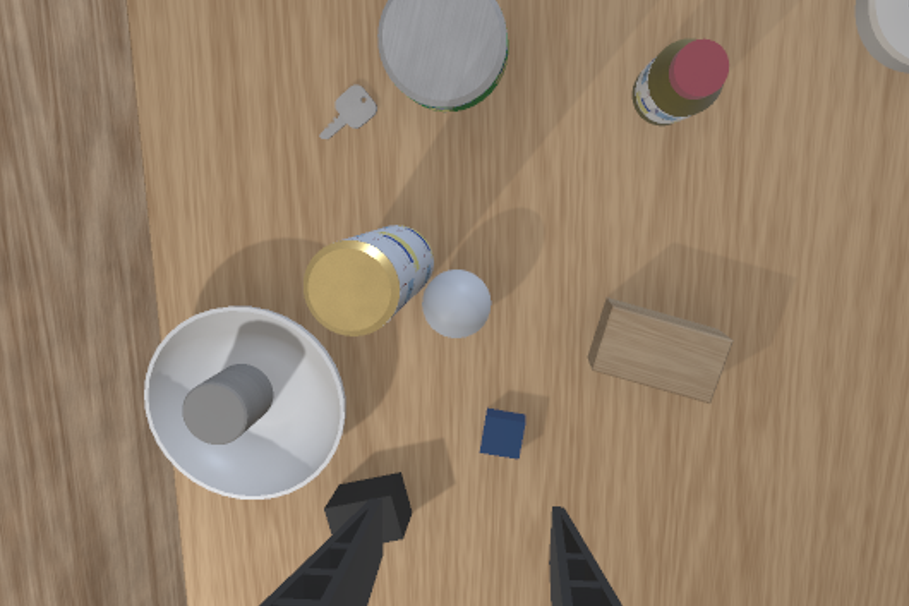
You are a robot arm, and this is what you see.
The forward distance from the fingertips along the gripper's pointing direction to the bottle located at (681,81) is 0.242 m.
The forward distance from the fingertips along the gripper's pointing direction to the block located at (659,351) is 0.296 m.
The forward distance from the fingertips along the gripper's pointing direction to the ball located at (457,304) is 0.287 m.
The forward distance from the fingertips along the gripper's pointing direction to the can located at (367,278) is 0.203 m.
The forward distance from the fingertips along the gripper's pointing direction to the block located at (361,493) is 0.304 m.
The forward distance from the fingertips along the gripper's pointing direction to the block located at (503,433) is 0.313 m.
